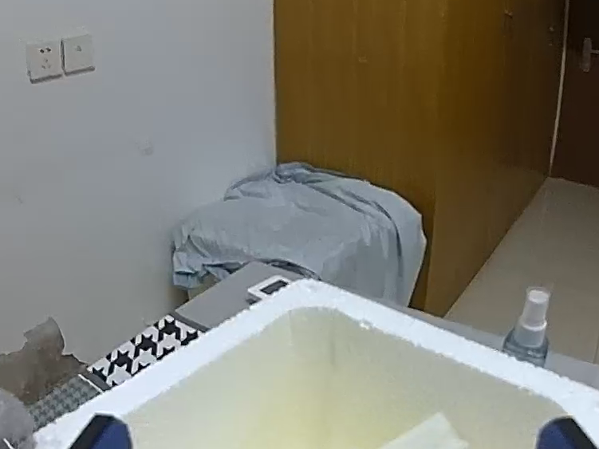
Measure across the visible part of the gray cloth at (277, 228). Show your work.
Real size ≈ 70.5 cm
Edge pixels: (183, 222), (425, 238)
Size in pixels = √((425 − 183)² + (238 − 222)²) = 243 px
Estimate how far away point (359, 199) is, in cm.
141.7
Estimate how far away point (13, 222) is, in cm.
92.7
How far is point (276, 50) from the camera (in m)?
1.483
